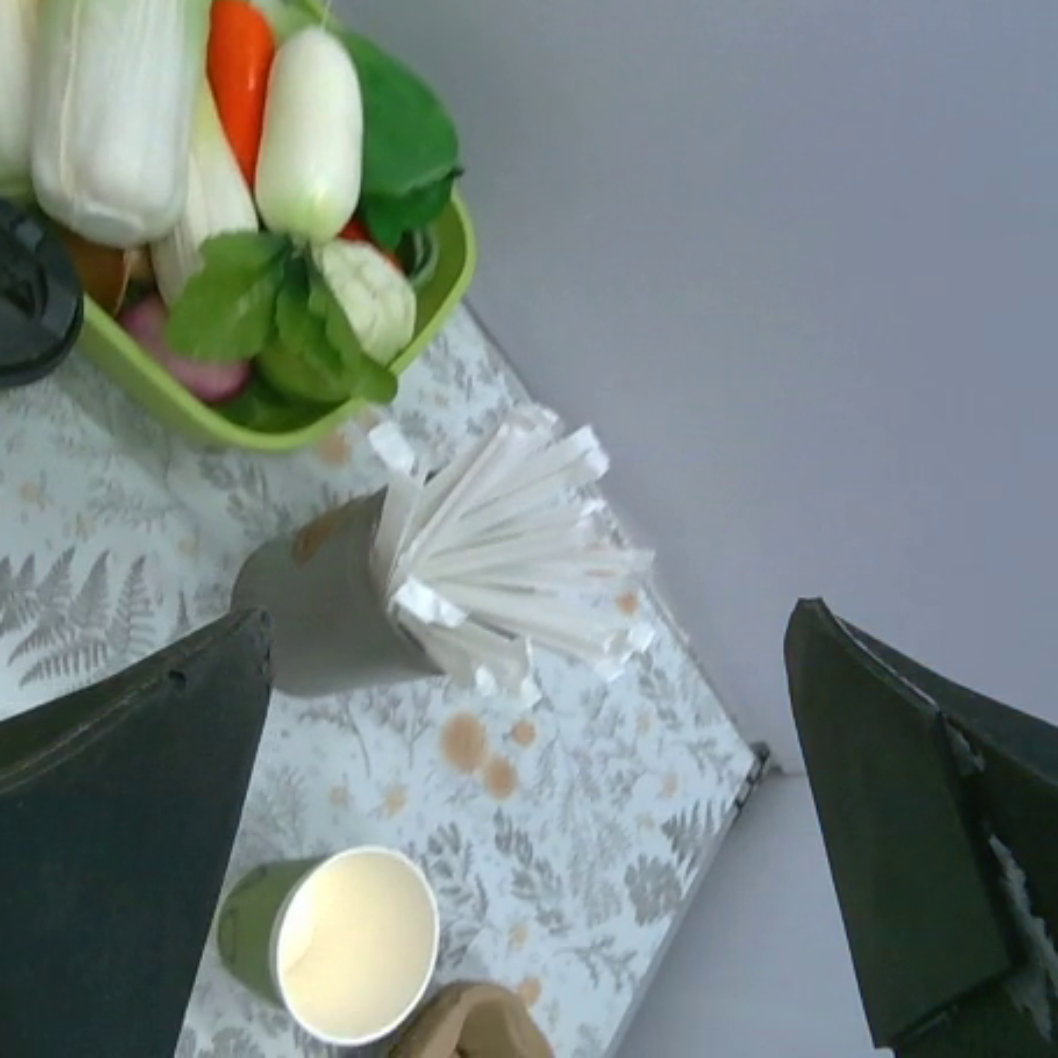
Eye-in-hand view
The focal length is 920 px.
To pick up the green cup near (329, 935), how wide is it across? Measure in centimetres. Answer in a sentence.
=> I'd estimate 10.8cm.
Please tell me the depth of the grey straw holder as seen from the camera. Measure in centimetres. Answer in a sentence.
=> I'd estimate 47.5cm.
